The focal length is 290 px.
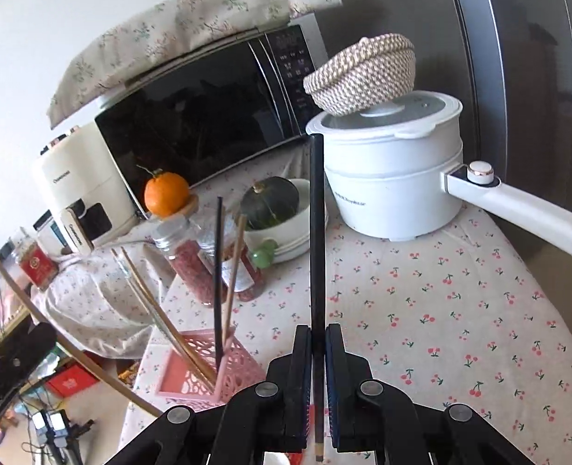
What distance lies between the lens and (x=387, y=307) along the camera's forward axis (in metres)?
0.325

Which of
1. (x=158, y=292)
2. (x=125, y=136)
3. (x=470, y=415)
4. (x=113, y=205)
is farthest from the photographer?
(x=158, y=292)

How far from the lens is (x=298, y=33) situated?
0.479 metres

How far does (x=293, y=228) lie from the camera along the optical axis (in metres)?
0.418

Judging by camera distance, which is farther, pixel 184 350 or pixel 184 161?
pixel 184 161

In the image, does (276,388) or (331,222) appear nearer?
(276,388)

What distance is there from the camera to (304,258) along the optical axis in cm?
45.5

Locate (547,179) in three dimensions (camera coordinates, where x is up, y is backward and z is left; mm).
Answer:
(143, -445, -588)

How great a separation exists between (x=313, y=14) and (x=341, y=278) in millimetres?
813

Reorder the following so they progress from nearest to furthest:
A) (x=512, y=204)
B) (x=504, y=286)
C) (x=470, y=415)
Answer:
1. (x=470, y=415)
2. (x=512, y=204)
3. (x=504, y=286)

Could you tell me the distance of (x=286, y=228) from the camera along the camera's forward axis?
415 mm

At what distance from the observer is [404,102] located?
37.4 cm

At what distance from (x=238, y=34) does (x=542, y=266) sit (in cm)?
92.1

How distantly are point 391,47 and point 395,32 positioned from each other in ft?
0.881

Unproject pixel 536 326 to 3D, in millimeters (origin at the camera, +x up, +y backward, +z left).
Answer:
(-97, -212, -274)

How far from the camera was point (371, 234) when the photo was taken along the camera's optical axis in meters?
0.416

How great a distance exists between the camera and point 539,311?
0.731 feet

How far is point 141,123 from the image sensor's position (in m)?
0.478

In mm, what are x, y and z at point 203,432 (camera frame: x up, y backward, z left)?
(-52, -61, 24)

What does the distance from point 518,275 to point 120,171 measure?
0.689 m

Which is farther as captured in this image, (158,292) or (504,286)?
(158,292)

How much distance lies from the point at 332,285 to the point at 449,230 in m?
0.199

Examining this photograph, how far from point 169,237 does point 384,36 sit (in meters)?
0.385
